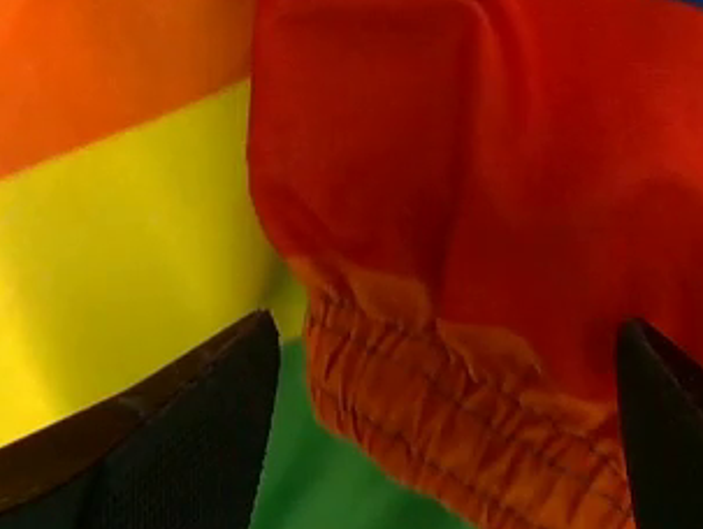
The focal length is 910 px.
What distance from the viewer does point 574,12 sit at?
156 mm

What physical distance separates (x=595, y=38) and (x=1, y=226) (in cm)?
11.5

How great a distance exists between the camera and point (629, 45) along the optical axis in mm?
156

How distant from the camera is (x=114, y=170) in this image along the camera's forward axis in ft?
0.58

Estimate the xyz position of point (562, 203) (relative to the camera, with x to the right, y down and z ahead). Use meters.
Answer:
(0.037, -0.011, 0.157)

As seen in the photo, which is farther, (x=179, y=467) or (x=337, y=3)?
(x=337, y=3)

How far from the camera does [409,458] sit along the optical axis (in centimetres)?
16.4

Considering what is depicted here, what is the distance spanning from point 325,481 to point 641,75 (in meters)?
0.11

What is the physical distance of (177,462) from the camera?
105mm

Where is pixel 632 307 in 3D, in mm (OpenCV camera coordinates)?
(50, 8, 159)

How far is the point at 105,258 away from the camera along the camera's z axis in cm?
18.2

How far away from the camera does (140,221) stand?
18.0 cm

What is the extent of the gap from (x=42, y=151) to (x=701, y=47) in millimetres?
122

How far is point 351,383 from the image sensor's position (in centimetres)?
16.8

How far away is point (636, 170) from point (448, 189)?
3.3 centimetres

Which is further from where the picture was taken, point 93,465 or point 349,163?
point 349,163
